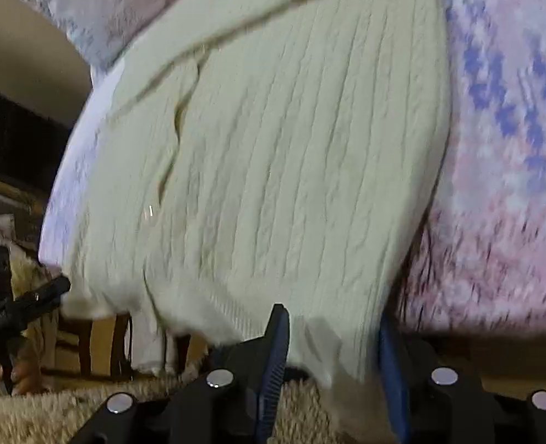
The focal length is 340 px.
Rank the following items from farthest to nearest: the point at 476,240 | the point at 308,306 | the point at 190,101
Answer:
the point at 190,101
the point at 308,306
the point at 476,240

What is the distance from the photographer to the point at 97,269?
0.289 metres

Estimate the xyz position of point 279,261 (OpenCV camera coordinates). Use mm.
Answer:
(3, 18, 151)

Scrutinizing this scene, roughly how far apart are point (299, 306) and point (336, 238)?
3.2 cm

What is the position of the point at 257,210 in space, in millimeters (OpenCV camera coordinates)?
(-8, -6, 169)

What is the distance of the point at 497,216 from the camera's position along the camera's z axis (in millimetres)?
100

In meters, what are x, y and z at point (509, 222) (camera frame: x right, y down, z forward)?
(0.081, 0.000, 0.097)

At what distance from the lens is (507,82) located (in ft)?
0.357

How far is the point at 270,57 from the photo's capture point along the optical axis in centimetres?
21.0

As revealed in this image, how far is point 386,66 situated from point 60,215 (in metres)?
0.574

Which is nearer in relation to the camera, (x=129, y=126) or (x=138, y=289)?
(x=138, y=289)

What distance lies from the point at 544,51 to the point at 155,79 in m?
0.367

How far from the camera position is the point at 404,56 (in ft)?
0.459

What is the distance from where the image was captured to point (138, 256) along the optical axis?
0.774 ft

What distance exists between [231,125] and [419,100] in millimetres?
119

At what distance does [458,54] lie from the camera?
128mm

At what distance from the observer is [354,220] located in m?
0.131

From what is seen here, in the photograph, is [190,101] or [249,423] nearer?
[249,423]

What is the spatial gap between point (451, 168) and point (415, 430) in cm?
9.7

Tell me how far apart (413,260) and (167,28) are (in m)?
0.477

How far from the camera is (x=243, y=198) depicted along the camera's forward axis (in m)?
0.178

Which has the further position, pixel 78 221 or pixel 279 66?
pixel 78 221

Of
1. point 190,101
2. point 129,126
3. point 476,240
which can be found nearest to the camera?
point 476,240
